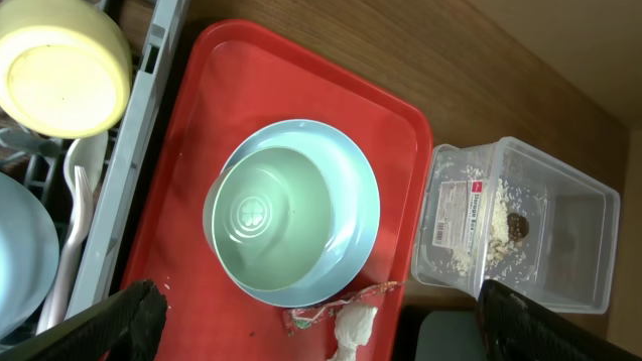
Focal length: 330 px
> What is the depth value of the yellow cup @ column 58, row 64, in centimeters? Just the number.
15.7
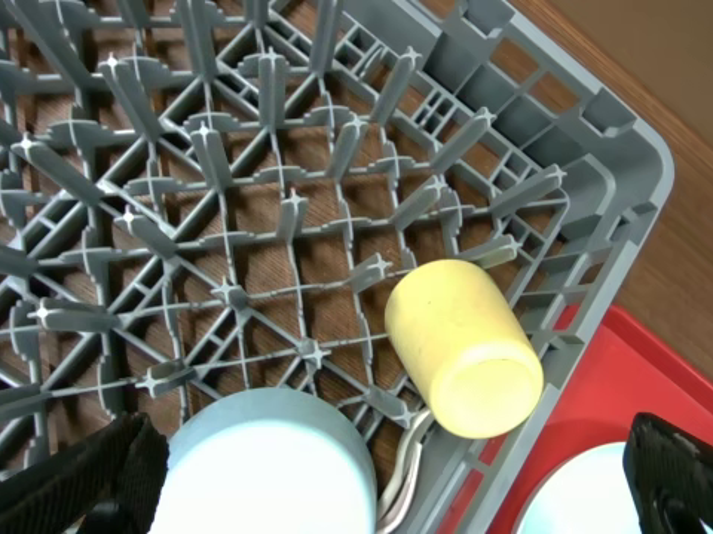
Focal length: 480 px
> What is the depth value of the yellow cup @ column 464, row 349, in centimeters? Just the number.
22.0
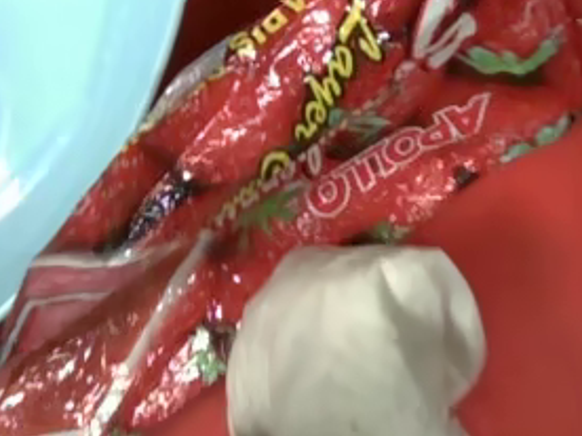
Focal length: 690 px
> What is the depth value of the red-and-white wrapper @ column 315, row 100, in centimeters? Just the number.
10.0
